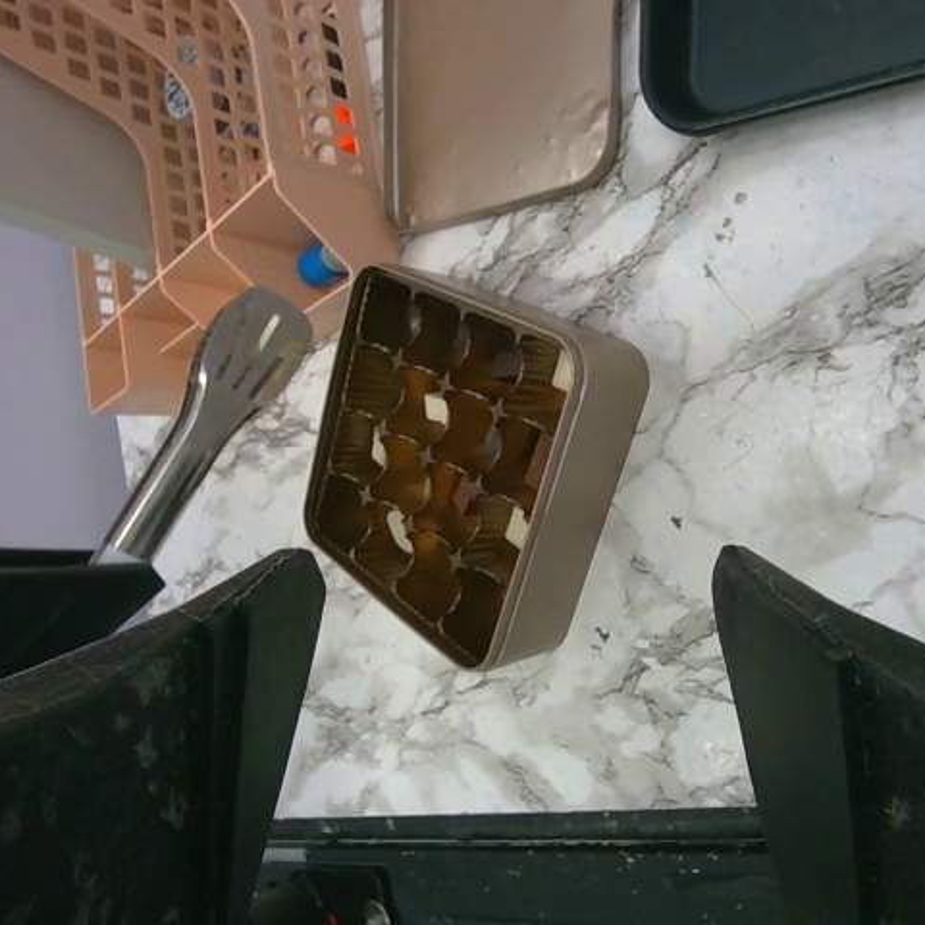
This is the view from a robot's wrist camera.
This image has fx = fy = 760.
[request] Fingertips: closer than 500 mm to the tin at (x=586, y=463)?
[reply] yes
